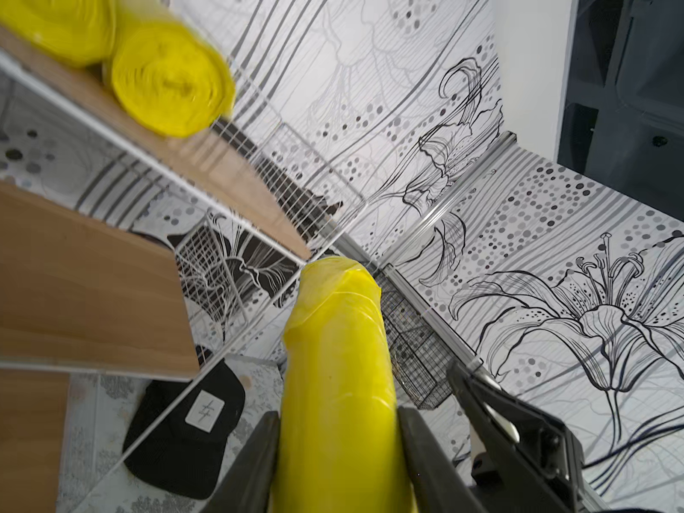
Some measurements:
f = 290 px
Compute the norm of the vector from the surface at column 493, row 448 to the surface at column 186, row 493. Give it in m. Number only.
0.477
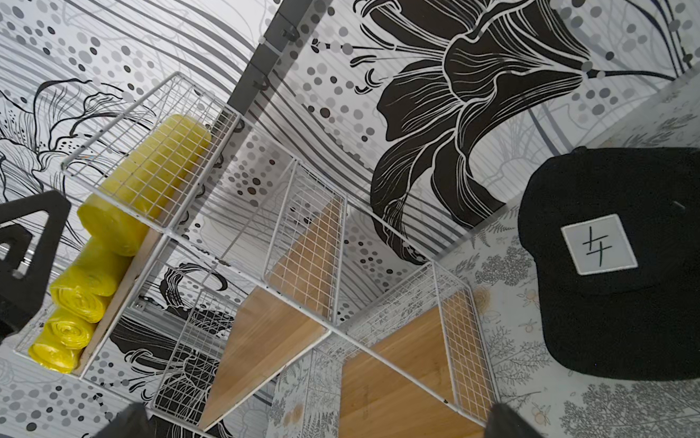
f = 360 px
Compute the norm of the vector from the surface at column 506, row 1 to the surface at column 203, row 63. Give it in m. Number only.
0.402
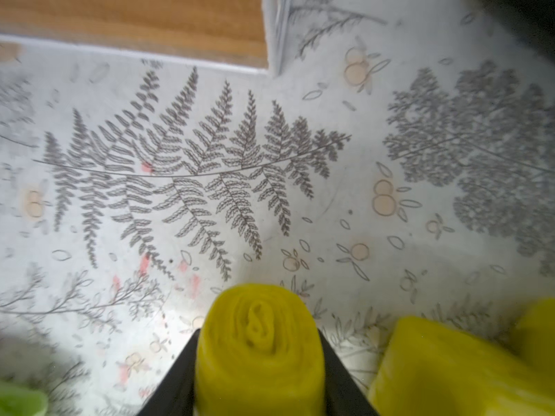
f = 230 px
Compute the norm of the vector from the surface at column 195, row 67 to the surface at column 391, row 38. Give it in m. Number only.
0.093
